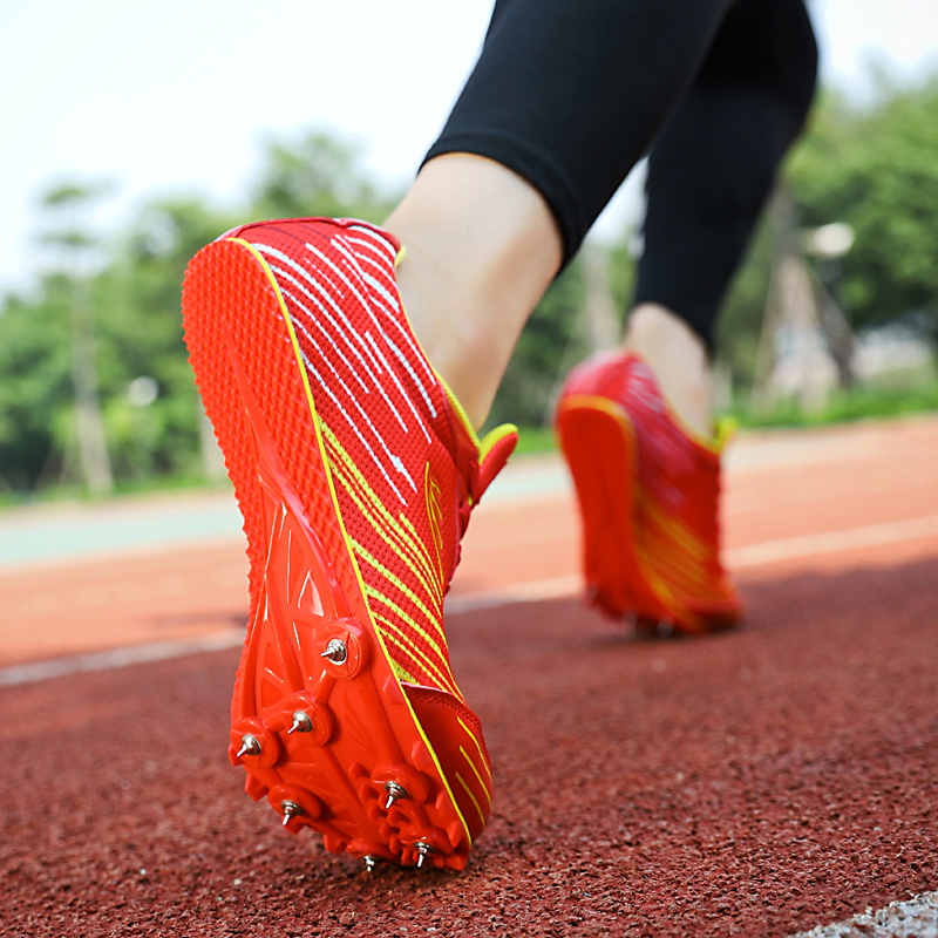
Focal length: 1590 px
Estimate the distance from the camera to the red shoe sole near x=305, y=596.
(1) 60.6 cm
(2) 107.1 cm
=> 1
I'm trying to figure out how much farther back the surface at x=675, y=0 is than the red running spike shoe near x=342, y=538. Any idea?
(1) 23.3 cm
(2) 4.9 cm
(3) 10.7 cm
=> 3
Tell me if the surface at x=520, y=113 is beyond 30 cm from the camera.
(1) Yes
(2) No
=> 1
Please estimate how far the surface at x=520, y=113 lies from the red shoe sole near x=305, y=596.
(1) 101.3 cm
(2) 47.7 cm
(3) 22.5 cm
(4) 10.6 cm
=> 3
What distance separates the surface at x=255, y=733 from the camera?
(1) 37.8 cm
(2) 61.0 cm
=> 2
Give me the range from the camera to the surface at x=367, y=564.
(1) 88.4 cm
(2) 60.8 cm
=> 2
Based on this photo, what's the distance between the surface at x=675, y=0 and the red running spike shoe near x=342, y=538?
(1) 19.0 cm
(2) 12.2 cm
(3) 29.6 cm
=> 3
